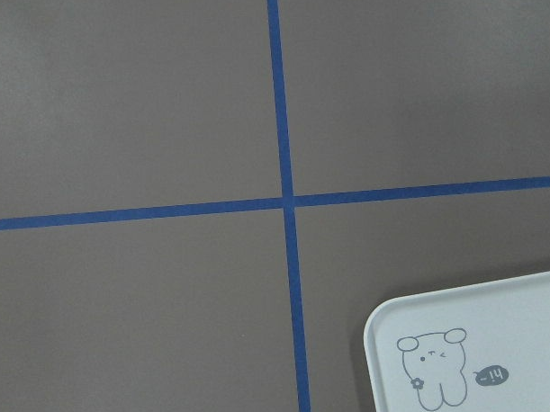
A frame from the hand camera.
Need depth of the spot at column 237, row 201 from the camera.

That's 373 millimeters.

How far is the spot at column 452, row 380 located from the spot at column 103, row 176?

~351 millimeters

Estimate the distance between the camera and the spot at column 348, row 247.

Approximately 367 millimeters.

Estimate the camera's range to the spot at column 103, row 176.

Maybe 376 millimeters.

